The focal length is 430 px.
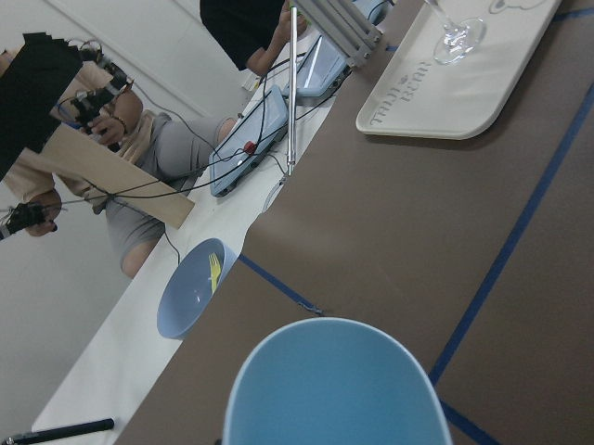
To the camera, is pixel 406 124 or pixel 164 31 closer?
pixel 406 124

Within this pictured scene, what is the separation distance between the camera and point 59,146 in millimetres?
1053

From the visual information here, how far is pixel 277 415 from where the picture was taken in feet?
0.62

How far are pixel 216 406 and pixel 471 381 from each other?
327mm

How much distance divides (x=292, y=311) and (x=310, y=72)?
2.304 ft

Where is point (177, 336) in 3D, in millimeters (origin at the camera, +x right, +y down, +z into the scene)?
(-198, 186, 716)

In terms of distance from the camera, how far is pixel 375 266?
46.0 cm

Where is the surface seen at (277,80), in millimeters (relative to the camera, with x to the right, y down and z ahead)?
(-54, -402, 1198)

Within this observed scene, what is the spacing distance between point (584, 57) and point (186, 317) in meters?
0.70

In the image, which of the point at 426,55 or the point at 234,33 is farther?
the point at 234,33

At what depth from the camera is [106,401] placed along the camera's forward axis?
991 mm

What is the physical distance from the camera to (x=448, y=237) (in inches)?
16.14

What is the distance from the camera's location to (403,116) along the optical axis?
555 mm

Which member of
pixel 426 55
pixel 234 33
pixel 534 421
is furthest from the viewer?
pixel 234 33

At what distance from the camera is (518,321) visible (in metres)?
0.33

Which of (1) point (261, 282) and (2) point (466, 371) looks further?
(1) point (261, 282)

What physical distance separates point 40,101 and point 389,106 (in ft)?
2.79

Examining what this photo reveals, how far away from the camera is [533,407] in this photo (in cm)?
29.0

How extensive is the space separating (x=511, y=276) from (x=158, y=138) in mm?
1398

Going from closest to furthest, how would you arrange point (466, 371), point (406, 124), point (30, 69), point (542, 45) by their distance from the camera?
point (466, 371) < point (542, 45) < point (406, 124) < point (30, 69)

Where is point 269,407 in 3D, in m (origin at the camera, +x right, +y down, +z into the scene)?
(-0.012, 0.079, 0.188)

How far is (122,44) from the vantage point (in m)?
2.24

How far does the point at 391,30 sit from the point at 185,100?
6.494 ft
